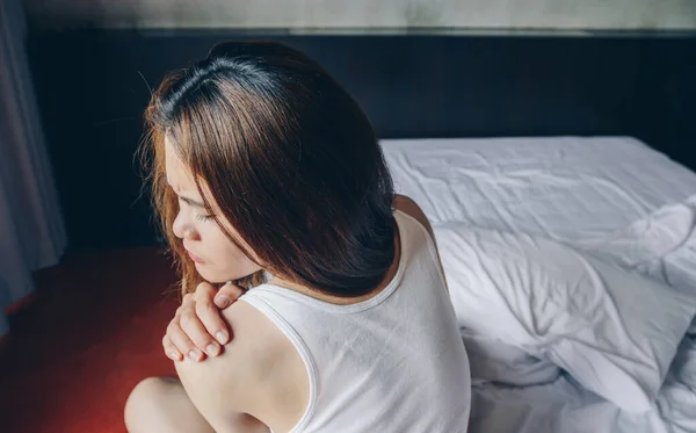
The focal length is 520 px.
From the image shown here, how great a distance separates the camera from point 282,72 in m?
0.58

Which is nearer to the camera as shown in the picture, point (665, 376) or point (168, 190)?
point (168, 190)

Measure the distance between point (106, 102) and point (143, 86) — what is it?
141mm

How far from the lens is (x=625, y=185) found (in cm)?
183

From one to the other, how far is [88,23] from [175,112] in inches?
59.5

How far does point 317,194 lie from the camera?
1.90 ft

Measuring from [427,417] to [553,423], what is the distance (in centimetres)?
40

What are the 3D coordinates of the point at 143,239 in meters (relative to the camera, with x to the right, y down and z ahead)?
(-0.82, 0.09, 2.07)

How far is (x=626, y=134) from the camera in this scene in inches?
92.3

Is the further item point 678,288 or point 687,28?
point 687,28

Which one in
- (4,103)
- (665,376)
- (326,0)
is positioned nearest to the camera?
(665,376)

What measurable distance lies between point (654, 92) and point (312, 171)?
226cm

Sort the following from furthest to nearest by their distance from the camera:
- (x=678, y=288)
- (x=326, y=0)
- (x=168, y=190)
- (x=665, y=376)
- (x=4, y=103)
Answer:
(x=326, y=0), (x=4, y=103), (x=678, y=288), (x=665, y=376), (x=168, y=190)

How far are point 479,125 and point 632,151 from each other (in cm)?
62

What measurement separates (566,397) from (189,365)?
0.75 metres

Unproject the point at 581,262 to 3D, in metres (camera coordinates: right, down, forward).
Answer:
(0.49, 0.10, 1.08)

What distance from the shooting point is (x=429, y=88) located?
210 centimetres

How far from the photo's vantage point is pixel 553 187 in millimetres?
1812

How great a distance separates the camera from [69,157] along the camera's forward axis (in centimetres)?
188

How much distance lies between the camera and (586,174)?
1897 mm

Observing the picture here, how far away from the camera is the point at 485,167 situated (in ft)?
6.31

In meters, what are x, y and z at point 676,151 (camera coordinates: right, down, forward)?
(1.56, -0.31, 2.46)

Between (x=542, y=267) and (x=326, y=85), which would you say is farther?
(x=542, y=267)
